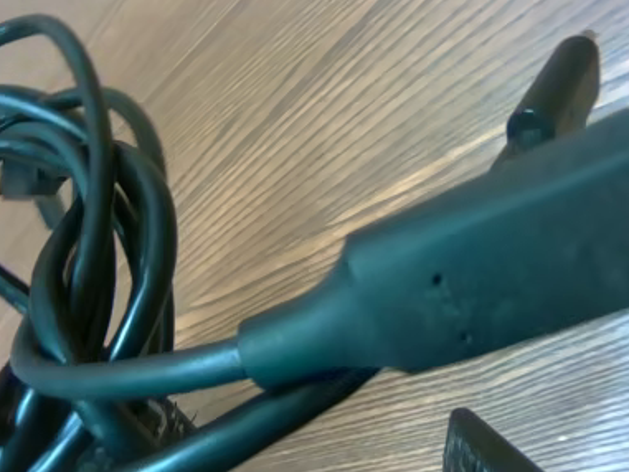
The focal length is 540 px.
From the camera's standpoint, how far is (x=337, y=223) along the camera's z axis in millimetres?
314

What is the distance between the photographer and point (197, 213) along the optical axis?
1.343ft

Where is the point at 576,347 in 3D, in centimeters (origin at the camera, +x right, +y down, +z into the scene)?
(10.7, 4.6, 21.7)

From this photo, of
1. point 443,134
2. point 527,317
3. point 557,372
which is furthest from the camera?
point 443,134

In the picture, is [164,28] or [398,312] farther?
[164,28]

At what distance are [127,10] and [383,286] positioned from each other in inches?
22.95

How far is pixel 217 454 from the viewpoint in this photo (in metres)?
0.079

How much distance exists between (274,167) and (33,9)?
0.399m

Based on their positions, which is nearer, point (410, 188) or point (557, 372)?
point (557, 372)

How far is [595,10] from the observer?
23.6 centimetres

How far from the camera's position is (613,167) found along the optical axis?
61mm

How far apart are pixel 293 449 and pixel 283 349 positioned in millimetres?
254

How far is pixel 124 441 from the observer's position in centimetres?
9.6

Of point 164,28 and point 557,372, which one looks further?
point 164,28

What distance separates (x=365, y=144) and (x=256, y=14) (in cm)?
16.6

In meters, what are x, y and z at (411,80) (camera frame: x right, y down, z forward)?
(0.054, -0.086, 0.297)

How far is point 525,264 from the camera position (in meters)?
0.066

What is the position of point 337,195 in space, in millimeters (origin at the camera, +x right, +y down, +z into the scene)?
(14, -24, 318)

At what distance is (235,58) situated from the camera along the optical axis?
0.413 m

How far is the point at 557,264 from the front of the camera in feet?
0.215

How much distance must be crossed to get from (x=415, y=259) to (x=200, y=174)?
14.38 inches

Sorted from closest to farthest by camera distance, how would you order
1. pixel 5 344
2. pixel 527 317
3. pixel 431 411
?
pixel 527 317, pixel 431 411, pixel 5 344

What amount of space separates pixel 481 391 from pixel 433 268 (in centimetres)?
19.4
